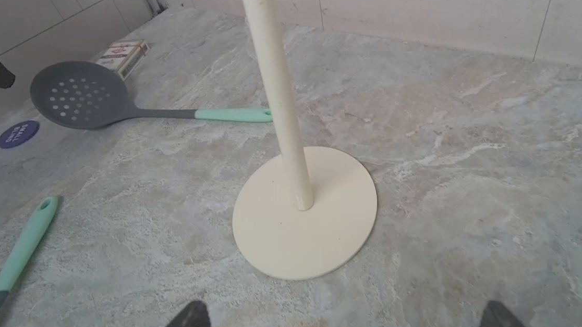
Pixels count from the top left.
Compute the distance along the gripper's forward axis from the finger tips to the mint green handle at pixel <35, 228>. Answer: Roughly 209 mm.
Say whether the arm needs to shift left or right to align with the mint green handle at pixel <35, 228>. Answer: Left.
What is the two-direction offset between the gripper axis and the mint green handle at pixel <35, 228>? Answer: 316 mm to the left and 169 mm down.
